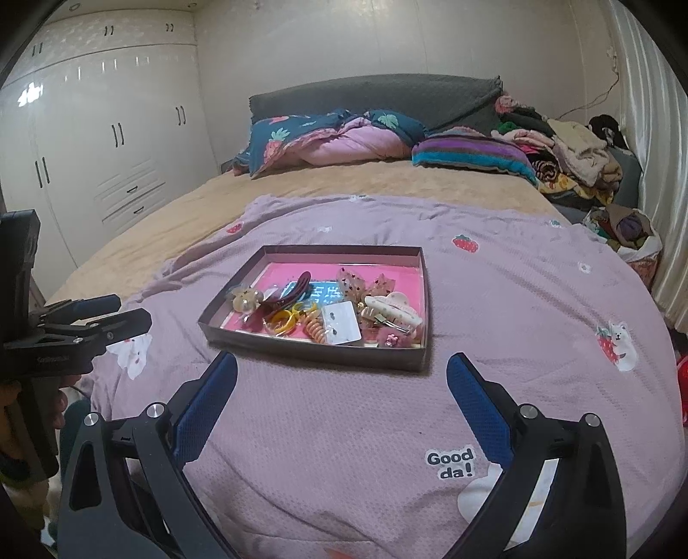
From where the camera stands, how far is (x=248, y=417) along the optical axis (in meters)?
0.249

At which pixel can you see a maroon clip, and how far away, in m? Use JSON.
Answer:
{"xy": [288, 297], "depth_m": 0.381}

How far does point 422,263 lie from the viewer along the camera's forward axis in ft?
1.344

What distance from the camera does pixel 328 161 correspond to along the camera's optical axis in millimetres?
1300

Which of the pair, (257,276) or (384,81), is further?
(384,81)

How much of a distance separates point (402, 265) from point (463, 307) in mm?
143

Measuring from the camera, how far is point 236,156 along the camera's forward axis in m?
1.494

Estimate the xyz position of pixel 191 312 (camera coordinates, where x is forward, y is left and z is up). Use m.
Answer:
(0.406, 0.262, -0.053)

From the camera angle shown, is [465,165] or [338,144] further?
[338,144]

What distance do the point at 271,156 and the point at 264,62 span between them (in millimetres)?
1588

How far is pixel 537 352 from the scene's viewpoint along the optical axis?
0.259m

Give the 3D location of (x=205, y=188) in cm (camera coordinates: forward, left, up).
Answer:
(140.3, 84.3, 58.1)

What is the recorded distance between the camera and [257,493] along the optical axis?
0.181 m

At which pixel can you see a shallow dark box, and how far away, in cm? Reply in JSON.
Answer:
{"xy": [314, 351], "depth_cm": 29.2}

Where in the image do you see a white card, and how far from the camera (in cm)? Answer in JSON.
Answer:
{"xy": [342, 329], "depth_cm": 31.4}

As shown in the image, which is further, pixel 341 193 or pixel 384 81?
pixel 384 81

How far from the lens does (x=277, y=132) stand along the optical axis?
1254 millimetres

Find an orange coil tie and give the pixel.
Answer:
(317, 329)

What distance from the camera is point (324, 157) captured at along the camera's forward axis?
50.48 inches

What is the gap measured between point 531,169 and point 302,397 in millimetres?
1365

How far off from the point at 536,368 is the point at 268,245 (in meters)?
0.492
